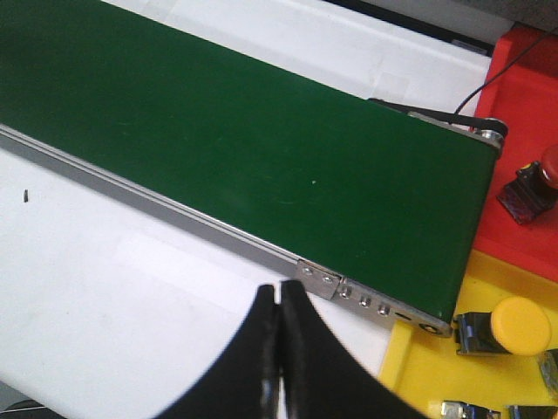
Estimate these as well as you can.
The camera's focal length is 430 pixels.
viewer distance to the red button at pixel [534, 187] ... 35 centimeters
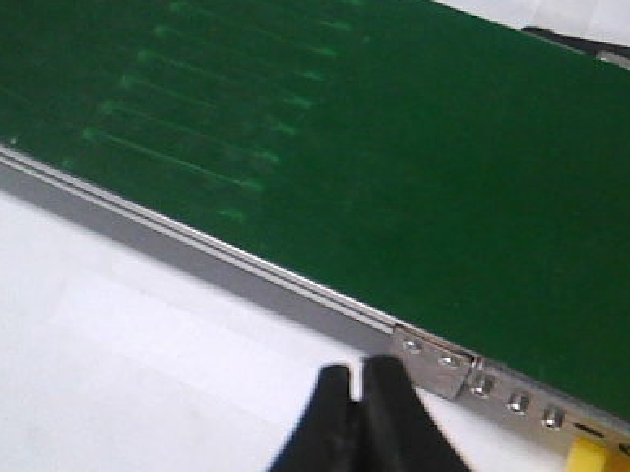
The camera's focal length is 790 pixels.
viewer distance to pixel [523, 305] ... 30 centimeters
